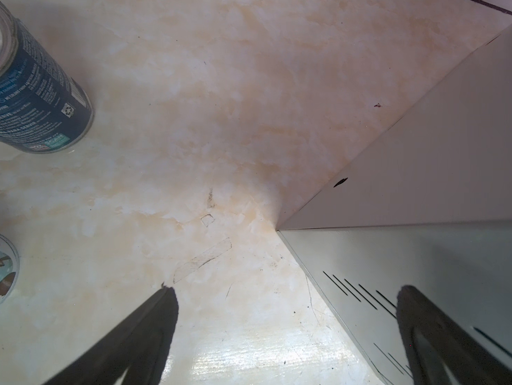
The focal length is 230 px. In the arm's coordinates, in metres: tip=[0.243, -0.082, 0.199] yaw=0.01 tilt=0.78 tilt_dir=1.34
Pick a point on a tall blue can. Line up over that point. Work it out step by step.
Tall blue can: pixel (16, 78)
Spot straight below the gripper: (244, 264)
Error right in the image ≈ -0.179 m
Error up in the image ≈ 0.130 m
Image right, in the arm's axes = (cos(yaw), sin(yaw)) = (cos(0.01), sin(0.01)) = (1.000, 0.010)
Image up, in the arm's axes = (-sin(yaw), cos(yaw)) = (-0.010, 1.000)
Move = error right × image right + error up × image up = -0.179 × (1.000, 0.010) + 0.130 × (-0.010, 1.000) = (-0.180, 0.128) m
New position = tip + move = (0.243, -0.082) + (-0.180, 0.128) = (0.063, 0.046) m
Length of the move = √((-0.180)² + 0.128²) = 0.221 m
Lined up already (within 0.02 m)? 0.221 ≥ 0.02, so no
